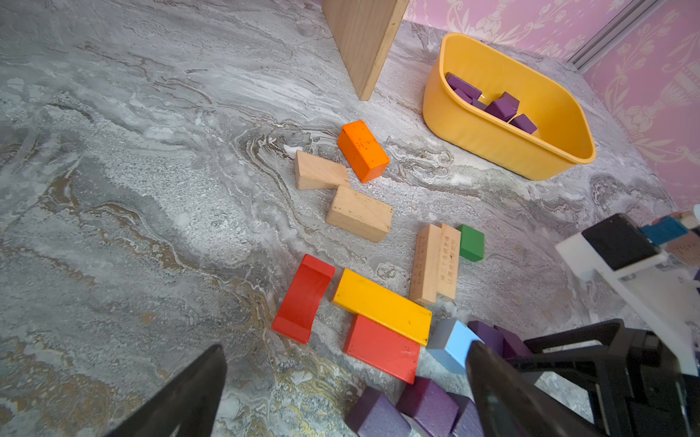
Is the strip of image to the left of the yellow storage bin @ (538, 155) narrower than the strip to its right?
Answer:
no
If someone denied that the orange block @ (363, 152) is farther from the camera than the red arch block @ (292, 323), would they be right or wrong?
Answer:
wrong
